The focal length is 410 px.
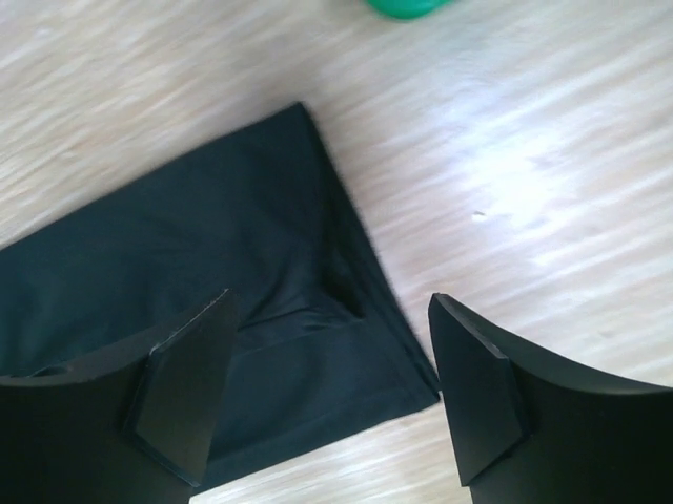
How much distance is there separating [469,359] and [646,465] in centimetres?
5.5

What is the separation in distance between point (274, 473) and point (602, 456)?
28.7 cm

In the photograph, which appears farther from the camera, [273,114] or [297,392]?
[297,392]

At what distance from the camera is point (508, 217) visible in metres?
0.218

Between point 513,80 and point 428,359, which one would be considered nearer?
point 513,80

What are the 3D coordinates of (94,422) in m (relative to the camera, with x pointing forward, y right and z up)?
(0.064, -0.038, -0.027)

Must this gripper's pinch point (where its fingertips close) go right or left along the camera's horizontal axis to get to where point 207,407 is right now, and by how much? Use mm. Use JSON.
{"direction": "left", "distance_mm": 35}

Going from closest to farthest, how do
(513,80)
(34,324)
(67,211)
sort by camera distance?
(513,80)
(67,211)
(34,324)

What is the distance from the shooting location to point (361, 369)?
0.253 meters

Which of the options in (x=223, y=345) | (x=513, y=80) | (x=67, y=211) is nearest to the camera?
(x=223, y=345)

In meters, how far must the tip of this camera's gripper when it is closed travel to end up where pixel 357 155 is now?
0.090

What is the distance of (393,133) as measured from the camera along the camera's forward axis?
8.03 inches

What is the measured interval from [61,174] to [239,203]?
0.097 metres

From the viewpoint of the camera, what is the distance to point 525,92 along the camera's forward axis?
0.195m

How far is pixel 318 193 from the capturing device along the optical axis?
21.5 cm

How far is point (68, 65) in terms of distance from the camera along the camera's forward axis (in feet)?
0.646

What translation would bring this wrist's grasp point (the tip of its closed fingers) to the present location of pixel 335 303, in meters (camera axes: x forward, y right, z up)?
(0.087, 0.002, -0.012)

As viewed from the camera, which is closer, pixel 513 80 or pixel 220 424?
pixel 513 80

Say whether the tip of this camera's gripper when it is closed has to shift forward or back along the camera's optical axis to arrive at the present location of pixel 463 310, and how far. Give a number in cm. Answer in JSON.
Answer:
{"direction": "back", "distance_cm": 2.8}

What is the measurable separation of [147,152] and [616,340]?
28.7 centimetres

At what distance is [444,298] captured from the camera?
0.136m

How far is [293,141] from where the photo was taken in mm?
205

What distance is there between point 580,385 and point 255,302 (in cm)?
19.4

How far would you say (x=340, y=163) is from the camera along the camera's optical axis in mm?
210

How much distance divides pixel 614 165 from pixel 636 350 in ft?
0.387

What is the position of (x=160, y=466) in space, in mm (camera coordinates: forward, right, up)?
(88, -38, -46)

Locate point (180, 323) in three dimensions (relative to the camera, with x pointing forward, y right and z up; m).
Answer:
(0.106, -0.041, -0.019)
